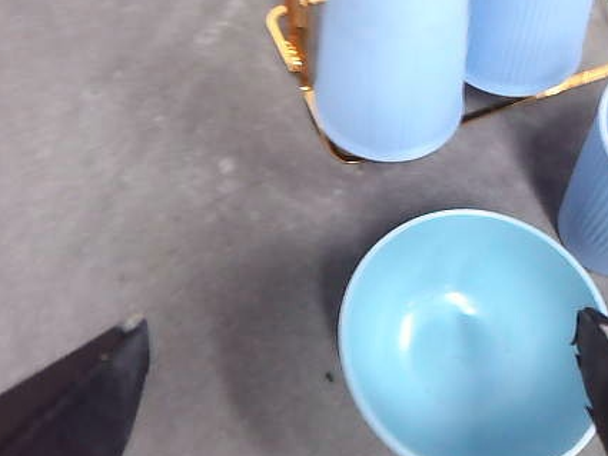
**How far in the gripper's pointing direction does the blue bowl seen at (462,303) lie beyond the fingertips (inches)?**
7 in

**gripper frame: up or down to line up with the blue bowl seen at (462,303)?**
down

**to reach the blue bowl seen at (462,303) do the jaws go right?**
yes

